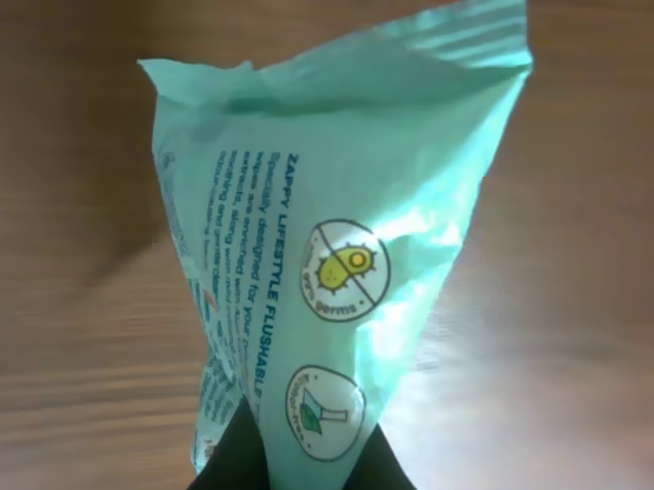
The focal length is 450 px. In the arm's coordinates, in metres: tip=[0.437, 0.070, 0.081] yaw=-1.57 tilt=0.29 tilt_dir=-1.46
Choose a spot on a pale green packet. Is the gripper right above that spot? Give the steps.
Pale green packet: at (326, 267)
Where the gripper would land: (236, 249)
Offset right in the picture ≈ -0.002 m
Offset up in the picture ≈ 0.043 m (as if seen from straight overhead; perspective puts the point's pixel below the landing spot)
Picture right, in the arm's axes = (cos(yaw), sin(yaw)) = (cos(-1.57), sin(-1.57)) = (0.001, -1.000)
Picture up, in the arm's axes = (-sin(yaw), cos(yaw)) = (1.000, 0.001)
Move = offset right × picture right + offset up × picture up = -0.002 × (0.001, -1.000) + 0.043 × (1.000, 0.001) = (0.043, 0.002) m
New position = tip + move = (0.437, 0.070) + (0.043, 0.002) = (0.480, 0.072) m
Length of the move = √(0.043² + 0.002²) = 0.043 m
Lined up (within 0.02 m)? 0.043 ≥ 0.02, so no
